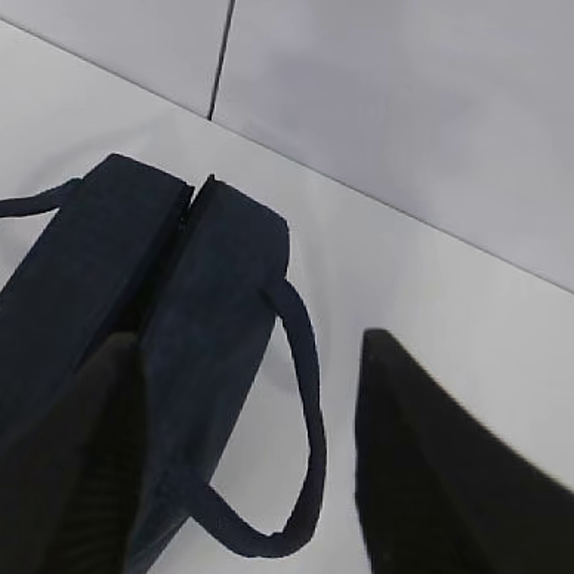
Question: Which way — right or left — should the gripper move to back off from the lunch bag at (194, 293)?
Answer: Right.

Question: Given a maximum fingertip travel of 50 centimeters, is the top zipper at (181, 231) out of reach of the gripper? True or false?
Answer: False.

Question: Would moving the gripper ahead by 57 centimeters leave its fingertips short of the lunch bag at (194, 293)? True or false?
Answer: False.

